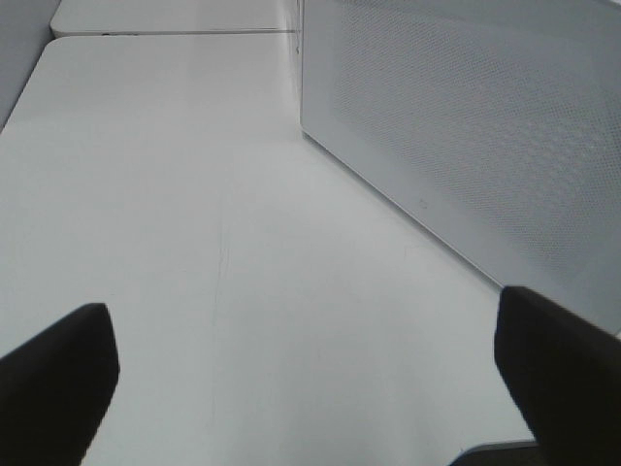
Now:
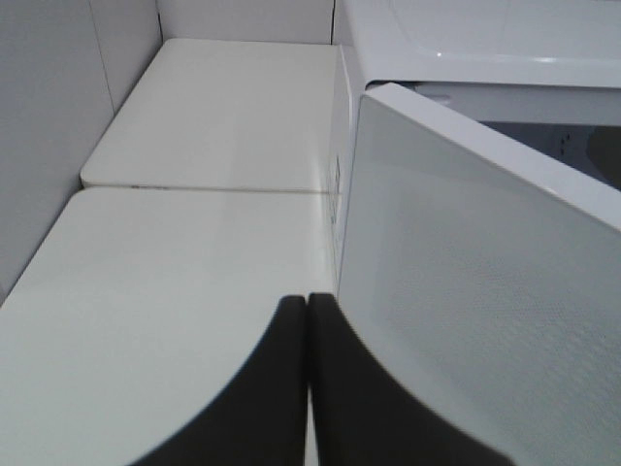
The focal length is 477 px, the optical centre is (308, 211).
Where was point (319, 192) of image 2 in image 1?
[285, 31]
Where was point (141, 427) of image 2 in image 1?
[140, 215]
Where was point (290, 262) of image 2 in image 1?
[260, 91]
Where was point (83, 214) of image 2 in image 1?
[60, 60]
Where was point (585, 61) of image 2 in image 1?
out of view
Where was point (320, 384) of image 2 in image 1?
on the gripper
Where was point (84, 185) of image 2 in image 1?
[56, 35]
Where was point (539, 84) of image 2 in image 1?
out of view
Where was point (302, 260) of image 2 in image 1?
[270, 89]
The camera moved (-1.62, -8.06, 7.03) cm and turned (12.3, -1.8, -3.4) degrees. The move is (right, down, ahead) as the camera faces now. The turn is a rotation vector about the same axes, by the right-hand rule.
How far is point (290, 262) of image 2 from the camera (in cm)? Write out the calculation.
In image 1: (260, 91)
Lens distortion: small
Corrected for the turn = (260, 91) rotated by (-12.3, 1.8, 3.4) degrees = (280, 194)
Parallax in y = 194 − 262 = -68 px
Pixels from centre = 194 − 211 = -17 px
Depth = (focal length × move down − pixels from centre × move ahead) / parallax = (477 × (-8.06) − (-17) × 7.03) / (-68) = (-3844.62 − (-119.51)) / (-68) = -3725.11 / (-68) = 54.8 cm
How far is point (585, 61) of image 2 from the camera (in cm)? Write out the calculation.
In image 1: out of view, so can't triangulate
Depth ≈ 34.1 cm
